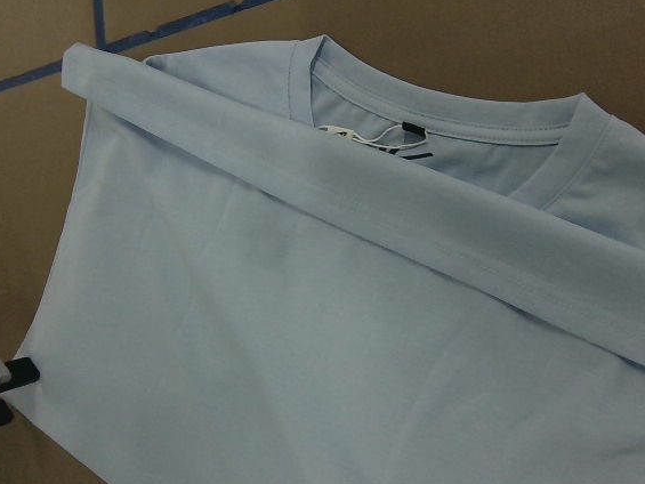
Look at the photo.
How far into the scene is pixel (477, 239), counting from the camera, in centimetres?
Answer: roughly 30.3 centimetres
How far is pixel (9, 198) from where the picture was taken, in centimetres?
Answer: roughly 44.8 centimetres
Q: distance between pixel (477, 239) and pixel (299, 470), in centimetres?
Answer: roughly 18.3 centimetres
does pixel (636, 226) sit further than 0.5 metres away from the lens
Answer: no
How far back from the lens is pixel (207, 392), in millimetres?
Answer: roughly 367 millimetres
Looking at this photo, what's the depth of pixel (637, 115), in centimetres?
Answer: roughly 27.6 centimetres
